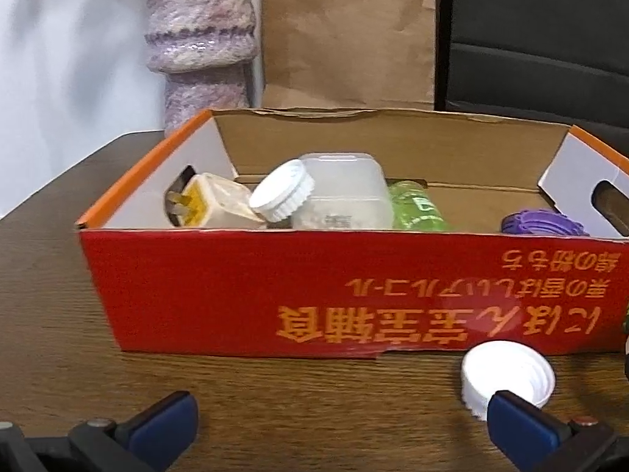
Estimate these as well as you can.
Where would you grab the black paper bag at (551, 3), its left or right side, to pull it in toward the middle of the image?
left
Drag the black paper bag at (551, 3) horizontally toward the nearest side edge of the frame. Which of its sides is at the back, right or left?
left
Would pushing the green bottle at (415, 212) to the left, as seen from the camera, move it toward the white ribbed plastic cap at (284, 190)?
yes
